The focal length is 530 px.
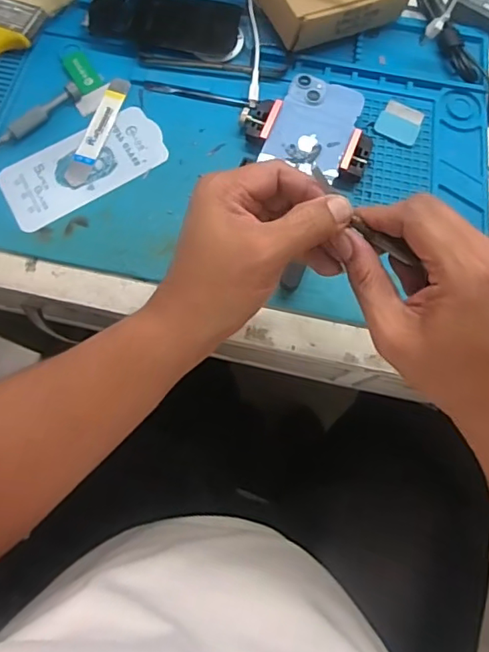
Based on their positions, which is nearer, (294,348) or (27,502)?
(27,502)

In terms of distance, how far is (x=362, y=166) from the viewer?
446 mm

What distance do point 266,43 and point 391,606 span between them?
22.74 inches

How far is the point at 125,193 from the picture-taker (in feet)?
1.478

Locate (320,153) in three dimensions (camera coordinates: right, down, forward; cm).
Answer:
(6.7, -15.3, 44.1)

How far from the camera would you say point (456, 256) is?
0.282 m

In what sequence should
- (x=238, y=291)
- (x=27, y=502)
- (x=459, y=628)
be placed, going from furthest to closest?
(x=459, y=628) > (x=27, y=502) > (x=238, y=291)

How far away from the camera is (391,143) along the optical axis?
47.0 cm

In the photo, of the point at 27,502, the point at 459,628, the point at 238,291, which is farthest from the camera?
the point at 459,628

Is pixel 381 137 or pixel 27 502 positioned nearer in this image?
pixel 27 502

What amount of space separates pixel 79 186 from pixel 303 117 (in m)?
0.210

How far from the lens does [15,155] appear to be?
448mm

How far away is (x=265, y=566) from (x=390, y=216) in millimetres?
273

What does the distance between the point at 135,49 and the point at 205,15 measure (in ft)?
0.251

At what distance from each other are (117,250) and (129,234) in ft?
0.055

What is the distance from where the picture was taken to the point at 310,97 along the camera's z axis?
448 mm

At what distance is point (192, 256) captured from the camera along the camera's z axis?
315 millimetres

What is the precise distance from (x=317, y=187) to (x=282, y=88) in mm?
197

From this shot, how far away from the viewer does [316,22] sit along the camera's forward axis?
1.385ft

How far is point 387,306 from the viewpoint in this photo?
313 mm

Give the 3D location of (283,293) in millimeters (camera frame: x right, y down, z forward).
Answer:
(32, -33, 443)

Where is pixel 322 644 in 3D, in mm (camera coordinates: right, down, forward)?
(46, 179, 386)

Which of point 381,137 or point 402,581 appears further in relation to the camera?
point 402,581
